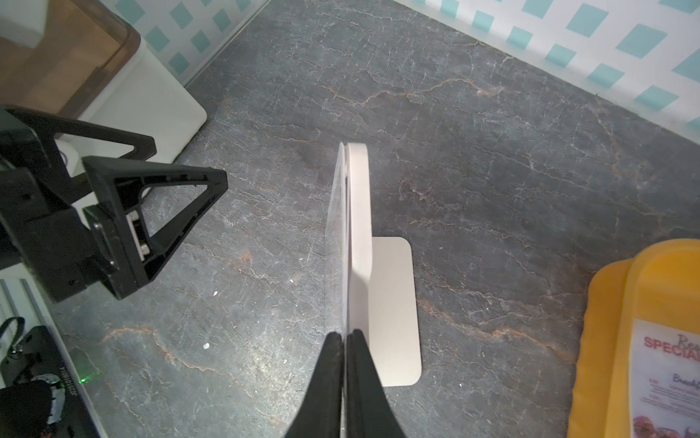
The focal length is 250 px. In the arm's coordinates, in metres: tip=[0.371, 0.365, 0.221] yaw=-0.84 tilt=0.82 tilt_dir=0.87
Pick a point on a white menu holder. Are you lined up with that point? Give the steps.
White menu holder: pixel (365, 277)
Where the gripper would land if lowered straight down: (371, 321)
Offset right in the image: about 0.009 m (measured in the arm's xy plane; from this camera angle, the point appears left of the landing spot)
Offset up in the image: about 0.025 m
Image right, in the arm's axes = (cos(yaw), sin(yaw)) = (cos(-0.84), sin(-0.84)) = (0.667, -0.745)
Image up, in the arm's axes = (-sin(yaw), cos(yaw)) = (0.745, 0.667)
Move = offset right * image right + offset up * image up = 0.009 * (0.667, -0.745) + 0.025 * (0.745, 0.667) = (0.025, 0.010) m
Target = tip + move = (0.371, 0.365) + (0.025, 0.010) = (0.396, 0.375) m
Length of the move = sqrt(0.025^2 + 0.010^2) = 0.027 m
Lined up (within 0.02 m)? 0.027 >= 0.02, so no
